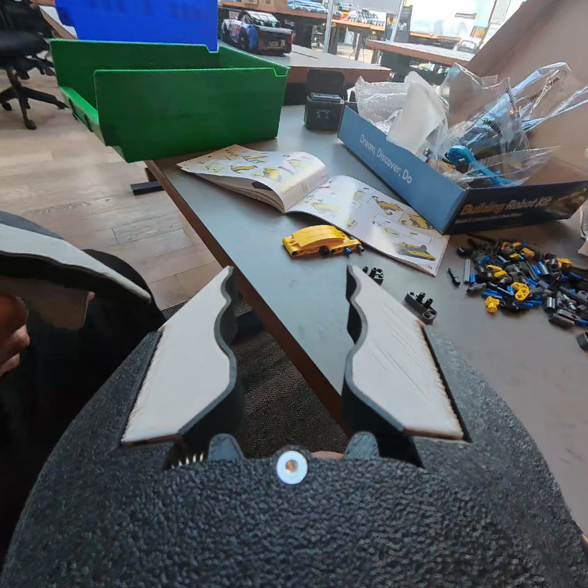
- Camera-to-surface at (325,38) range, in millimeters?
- 2504 mm
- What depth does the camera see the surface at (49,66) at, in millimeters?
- 3013 mm
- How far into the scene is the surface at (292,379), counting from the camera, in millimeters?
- 900 mm
